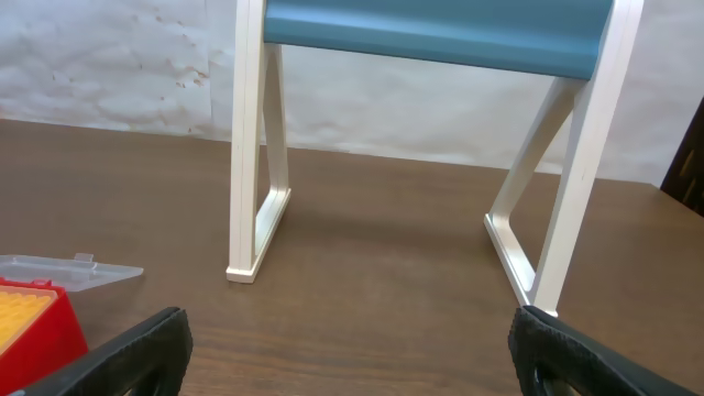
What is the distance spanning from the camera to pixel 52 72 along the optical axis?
585mm

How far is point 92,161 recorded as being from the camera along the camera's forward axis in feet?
1.71

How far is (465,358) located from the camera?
29.6 cm

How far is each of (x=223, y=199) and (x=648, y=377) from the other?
0.46 m

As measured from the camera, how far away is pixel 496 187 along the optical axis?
57.4 centimetres

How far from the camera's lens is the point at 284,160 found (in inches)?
17.20

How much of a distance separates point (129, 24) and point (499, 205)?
601 millimetres

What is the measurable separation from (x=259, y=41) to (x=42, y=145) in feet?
1.58

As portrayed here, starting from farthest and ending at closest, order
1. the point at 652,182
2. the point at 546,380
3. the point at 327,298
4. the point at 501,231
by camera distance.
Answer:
the point at 652,182
the point at 501,231
the point at 327,298
the point at 546,380

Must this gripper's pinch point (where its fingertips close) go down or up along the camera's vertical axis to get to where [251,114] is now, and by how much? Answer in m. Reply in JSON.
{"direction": "up", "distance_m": 0.102}

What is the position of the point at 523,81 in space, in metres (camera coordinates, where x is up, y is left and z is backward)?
(0.191, -0.278, -0.575)

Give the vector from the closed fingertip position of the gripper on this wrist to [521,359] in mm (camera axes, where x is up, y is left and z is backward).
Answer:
(-10, -44, 7)

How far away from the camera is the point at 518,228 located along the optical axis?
477 mm

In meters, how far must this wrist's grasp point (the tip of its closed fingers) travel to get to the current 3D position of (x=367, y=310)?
0.24

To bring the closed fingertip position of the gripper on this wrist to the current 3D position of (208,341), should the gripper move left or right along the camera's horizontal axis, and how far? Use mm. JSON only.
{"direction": "left", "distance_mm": 113}

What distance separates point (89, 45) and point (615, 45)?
0.69m

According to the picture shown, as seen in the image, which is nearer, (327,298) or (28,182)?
(327,298)

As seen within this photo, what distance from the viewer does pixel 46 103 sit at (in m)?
0.61

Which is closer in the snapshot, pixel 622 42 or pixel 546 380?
pixel 546 380

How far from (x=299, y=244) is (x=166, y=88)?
38.7 cm

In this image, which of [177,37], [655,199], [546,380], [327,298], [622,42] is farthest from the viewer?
[655,199]

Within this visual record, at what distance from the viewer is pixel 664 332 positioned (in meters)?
0.34

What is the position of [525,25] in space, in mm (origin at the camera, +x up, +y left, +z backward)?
(133, -134, -272)

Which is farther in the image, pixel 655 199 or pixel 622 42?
pixel 655 199

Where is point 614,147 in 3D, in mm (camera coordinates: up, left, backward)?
(94, -467, -631)

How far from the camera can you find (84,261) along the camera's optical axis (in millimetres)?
346

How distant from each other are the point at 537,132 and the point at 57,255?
1.638 feet
